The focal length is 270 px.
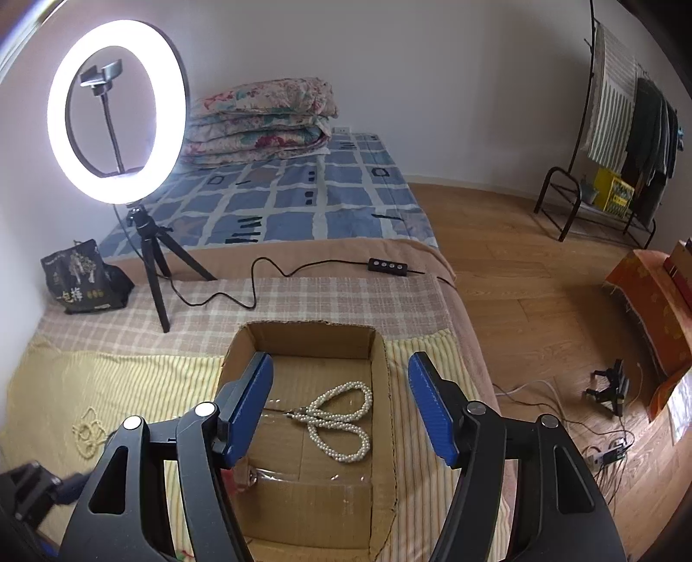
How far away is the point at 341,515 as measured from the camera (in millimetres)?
196

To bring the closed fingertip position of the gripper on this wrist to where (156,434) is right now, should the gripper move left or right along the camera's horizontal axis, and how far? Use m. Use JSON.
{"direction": "left", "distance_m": 0.060}

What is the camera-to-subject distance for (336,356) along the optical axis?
33.3 cm

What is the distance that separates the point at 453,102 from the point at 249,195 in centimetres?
125.5

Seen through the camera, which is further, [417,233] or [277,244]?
[417,233]

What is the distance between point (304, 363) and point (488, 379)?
26.4cm

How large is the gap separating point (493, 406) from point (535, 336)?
0.640 m

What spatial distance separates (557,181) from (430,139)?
3.072 ft

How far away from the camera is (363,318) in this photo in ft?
1.283

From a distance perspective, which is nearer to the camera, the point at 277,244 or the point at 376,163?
the point at 277,244

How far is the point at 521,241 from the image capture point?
1.127 meters

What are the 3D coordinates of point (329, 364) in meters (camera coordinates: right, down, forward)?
(-0.015, 0.098, 0.329)

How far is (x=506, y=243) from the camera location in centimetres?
110.6

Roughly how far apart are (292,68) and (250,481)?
1568 mm

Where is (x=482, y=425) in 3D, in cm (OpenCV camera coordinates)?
(4.3, 4.2, 6.4)

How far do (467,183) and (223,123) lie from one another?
1.453 m

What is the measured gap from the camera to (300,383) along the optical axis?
31.0 cm

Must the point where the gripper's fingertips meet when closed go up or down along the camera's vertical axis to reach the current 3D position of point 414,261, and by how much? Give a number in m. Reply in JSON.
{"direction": "up", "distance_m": 0.085}

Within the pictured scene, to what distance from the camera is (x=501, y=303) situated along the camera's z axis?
2.759ft

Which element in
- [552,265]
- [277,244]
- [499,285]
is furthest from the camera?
[552,265]

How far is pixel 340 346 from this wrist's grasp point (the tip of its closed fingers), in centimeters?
19.5

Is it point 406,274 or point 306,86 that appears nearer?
point 406,274

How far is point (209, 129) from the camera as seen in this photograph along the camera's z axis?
819mm

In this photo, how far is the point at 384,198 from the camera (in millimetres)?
705

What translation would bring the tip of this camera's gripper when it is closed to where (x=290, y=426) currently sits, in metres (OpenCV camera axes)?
(-0.059, 0.123, 0.142)

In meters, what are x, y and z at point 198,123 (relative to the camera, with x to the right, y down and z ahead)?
(-0.555, -0.638, 0.783)

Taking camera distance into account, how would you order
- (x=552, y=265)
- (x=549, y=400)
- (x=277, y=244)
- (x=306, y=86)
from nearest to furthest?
(x=277, y=244)
(x=549, y=400)
(x=306, y=86)
(x=552, y=265)
